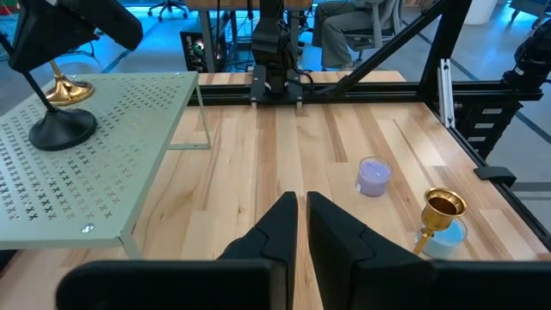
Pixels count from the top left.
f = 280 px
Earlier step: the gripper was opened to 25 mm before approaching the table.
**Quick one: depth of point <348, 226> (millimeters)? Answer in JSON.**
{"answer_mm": 75}

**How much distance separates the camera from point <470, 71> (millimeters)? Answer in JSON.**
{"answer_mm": 2599}

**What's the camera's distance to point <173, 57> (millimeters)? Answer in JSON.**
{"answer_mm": 3092}

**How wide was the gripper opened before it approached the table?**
It was opened to 25 mm.

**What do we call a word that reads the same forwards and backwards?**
A word that reads the same both ways is called a palindrome.

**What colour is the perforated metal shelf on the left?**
The shelf is a pale grey-green.

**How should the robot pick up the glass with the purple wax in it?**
Grip it gently around its sides and keep it level, since glass can crack or slip.

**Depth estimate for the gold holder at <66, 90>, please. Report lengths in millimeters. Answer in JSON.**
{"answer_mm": 384}

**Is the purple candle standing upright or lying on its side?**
The purple candle is standing upright on the table.

